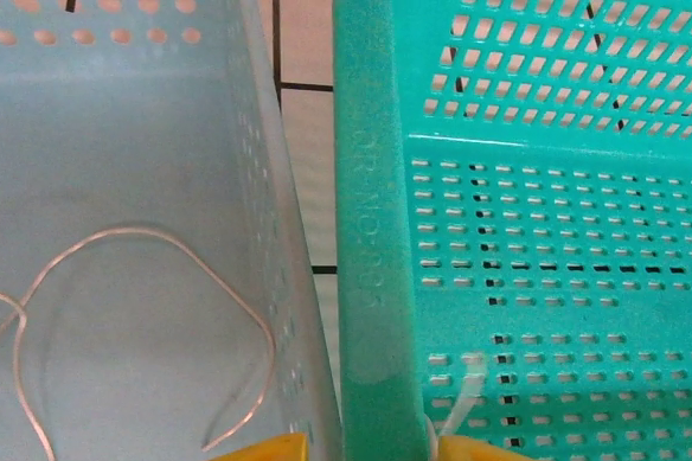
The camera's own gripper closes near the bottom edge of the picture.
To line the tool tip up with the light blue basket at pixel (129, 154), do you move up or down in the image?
Up.
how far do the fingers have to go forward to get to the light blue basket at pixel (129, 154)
0.141m.
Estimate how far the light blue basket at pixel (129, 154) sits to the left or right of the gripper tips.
Left by 0.106m.
